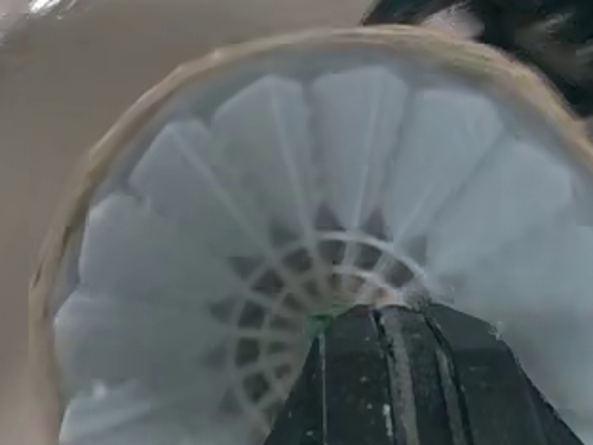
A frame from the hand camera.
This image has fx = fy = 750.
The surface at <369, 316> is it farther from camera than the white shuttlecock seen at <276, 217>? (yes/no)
No.
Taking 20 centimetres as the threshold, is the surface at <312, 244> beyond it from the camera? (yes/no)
No.
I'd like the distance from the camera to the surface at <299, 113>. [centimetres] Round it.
11
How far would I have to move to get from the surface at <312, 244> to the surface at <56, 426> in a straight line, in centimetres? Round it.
4
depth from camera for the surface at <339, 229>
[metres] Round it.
0.11
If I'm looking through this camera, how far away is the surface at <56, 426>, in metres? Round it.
0.10
